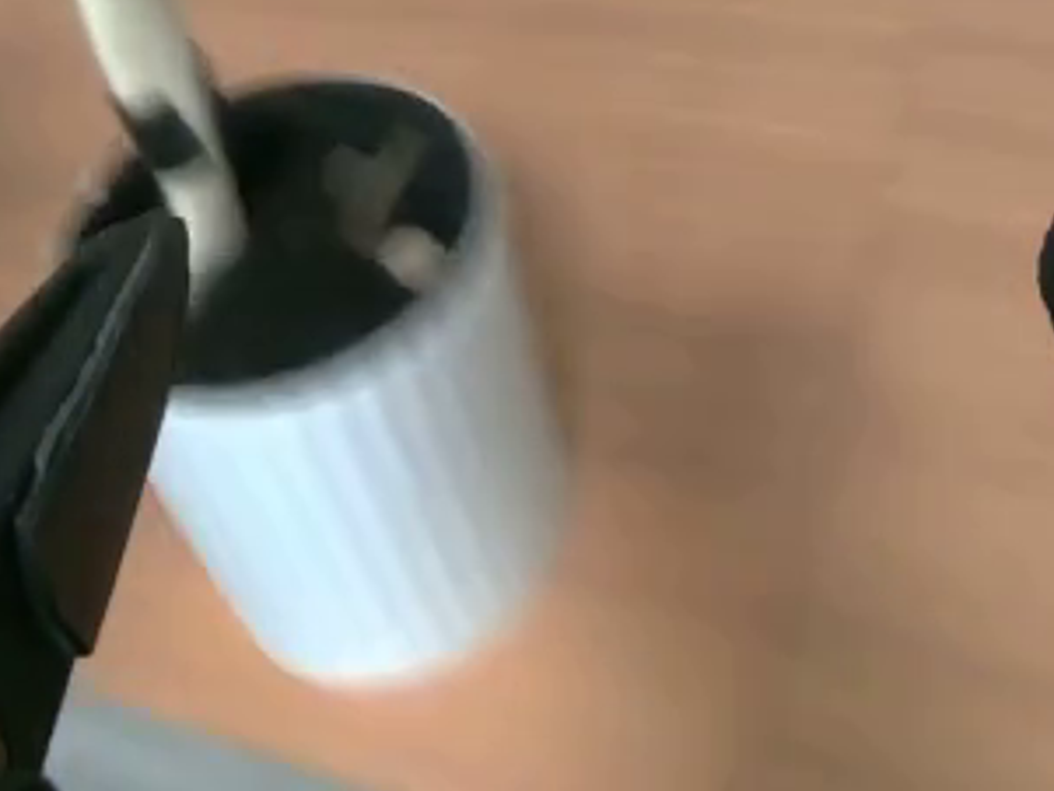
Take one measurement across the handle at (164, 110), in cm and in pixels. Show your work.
Physical size ~ 2.6 cm
Endpoints: (127, 126), (215, 90)
Apparent size = sqrt((215 - 127)**2 + (126 - 90)**2) = 95 px
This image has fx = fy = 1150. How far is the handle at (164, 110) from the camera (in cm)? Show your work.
Depth = focal length * physical size / apparent size = 1150 * 2.6 / 95 = 31.5 cm
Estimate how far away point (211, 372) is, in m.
0.341
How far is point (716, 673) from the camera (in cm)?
44.7
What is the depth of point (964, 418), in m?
0.502
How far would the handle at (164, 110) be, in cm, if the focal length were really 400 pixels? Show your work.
Depth = focal length * physical size / apparent size = 400 * 2.6 / 95 = 10.9 cm
